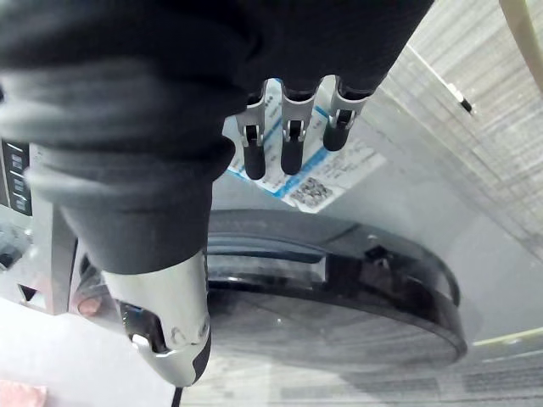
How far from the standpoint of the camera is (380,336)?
224 mm

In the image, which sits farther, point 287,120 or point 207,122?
point 287,120

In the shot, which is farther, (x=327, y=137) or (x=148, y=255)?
(x=327, y=137)

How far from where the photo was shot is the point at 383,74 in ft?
0.27

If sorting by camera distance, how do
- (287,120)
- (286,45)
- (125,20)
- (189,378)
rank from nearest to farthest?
(125,20) < (286,45) < (189,378) < (287,120)

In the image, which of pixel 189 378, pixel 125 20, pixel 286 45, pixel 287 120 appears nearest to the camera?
pixel 125 20

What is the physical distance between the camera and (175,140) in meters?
0.05

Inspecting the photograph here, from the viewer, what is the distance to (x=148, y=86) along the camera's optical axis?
4.4cm

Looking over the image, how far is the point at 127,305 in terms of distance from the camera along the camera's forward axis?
6.3 centimetres

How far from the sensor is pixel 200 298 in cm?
6.8

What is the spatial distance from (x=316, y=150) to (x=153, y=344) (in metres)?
0.16

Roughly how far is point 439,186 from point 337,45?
0.16 metres

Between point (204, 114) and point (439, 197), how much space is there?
18.8cm

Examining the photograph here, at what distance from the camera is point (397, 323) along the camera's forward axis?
0.649ft

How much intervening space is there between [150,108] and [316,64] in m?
0.05

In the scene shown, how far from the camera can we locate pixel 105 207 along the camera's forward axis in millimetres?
49

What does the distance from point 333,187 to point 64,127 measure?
16.7cm

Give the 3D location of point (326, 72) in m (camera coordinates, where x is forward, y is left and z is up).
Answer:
(0.078, -0.019, 0.043)

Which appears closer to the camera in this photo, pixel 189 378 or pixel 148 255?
pixel 148 255

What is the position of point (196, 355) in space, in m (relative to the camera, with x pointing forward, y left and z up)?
(0.078, 0.021, -0.043)

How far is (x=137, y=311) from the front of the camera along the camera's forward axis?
6.3cm

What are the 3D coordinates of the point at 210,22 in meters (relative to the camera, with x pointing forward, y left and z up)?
(0.045, 0.010, 0.034)
